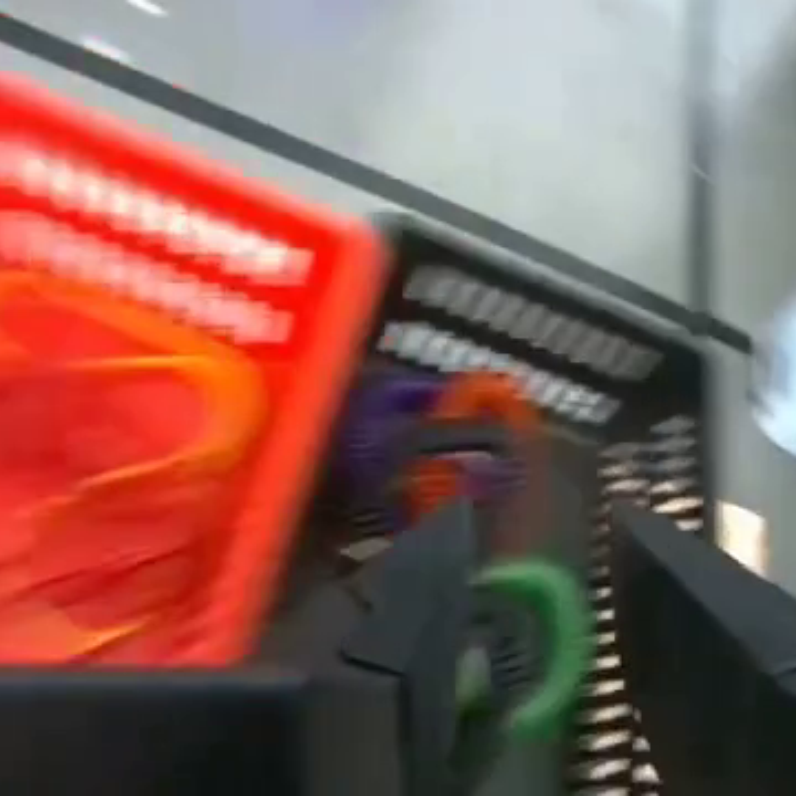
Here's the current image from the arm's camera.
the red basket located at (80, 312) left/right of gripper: Left
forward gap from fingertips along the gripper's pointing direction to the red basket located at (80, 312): 0.10 m
